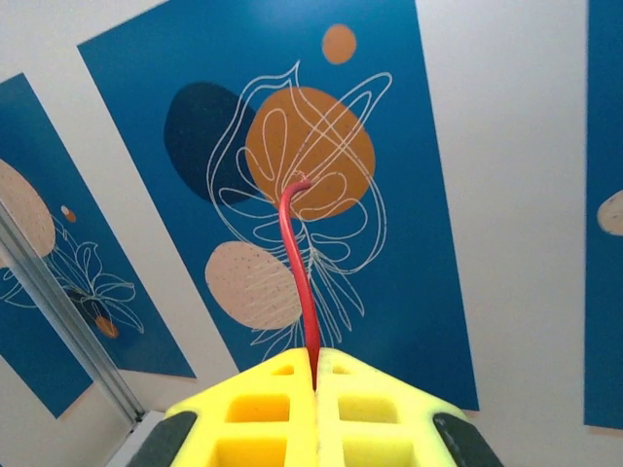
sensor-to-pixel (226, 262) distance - 58.3 centimetres
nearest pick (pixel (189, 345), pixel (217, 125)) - pixel (217, 125)
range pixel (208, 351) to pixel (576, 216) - 62.2 centimetres
